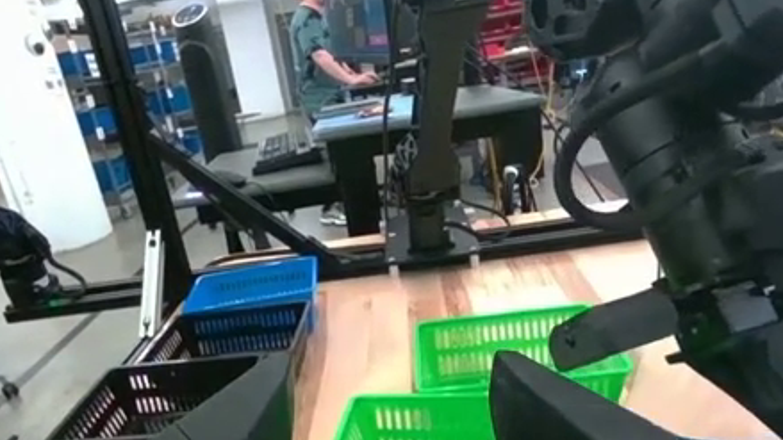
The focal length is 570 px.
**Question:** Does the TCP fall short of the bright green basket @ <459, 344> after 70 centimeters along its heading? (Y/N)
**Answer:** N

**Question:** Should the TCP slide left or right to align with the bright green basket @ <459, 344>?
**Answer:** right

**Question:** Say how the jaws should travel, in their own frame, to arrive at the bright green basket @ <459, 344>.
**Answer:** right by 10.6 centimeters, down by 18.6 centimeters, forward by 37.3 centimeters

